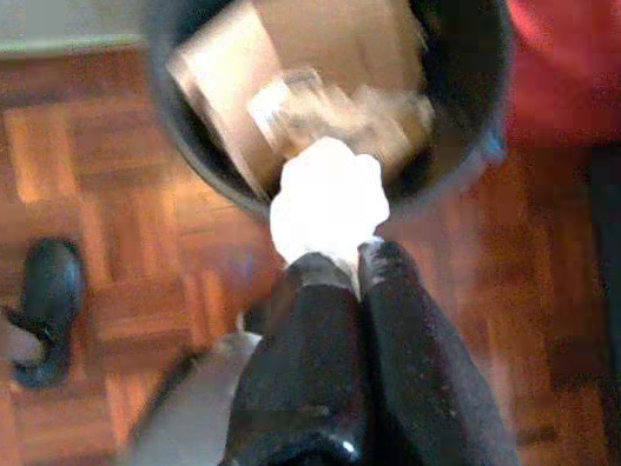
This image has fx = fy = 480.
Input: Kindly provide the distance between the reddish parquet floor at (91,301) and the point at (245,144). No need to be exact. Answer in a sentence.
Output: The distance is about 39 centimeters.
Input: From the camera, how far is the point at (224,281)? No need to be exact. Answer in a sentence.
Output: The camera is 67 centimeters from the point at (224,281).
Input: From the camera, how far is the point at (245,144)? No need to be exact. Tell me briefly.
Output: Roughly 42 centimeters.
